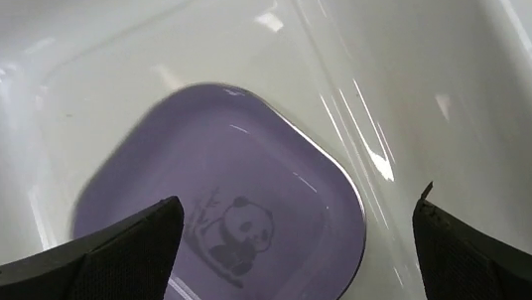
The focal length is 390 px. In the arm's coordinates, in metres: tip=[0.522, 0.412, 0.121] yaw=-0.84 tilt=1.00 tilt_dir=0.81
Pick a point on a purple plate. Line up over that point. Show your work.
Purple plate: pixel (271, 251)
Spot straight below the gripper: (317, 207)
Offset right in the picture ≈ -0.029 m
Offset up in the picture ≈ -0.026 m
Picture right, in the arm's axes = (cos(yaw), sin(yaw)) = (cos(-0.84), sin(-0.84)) = (0.667, -0.745)
Picture up, in the arm's axes = (-sin(yaw), cos(yaw)) = (0.745, 0.667)
Move = offset right × picture right + offset up × picture up = -0.029 × (0.667, -0.745) + (-0.026) × (0.745, 0.667) = (-0.039, 0.004) m
Target = tip + move = (0.522, 0.412) + (-0.039, 0.004) = (0.483, 0.416) m
Distance to move = √((-0.039)² + 0.004²) = 0.039 m
Lined up to begin with (within 0.02 m)? 0.039 ≥ 0.02, so no
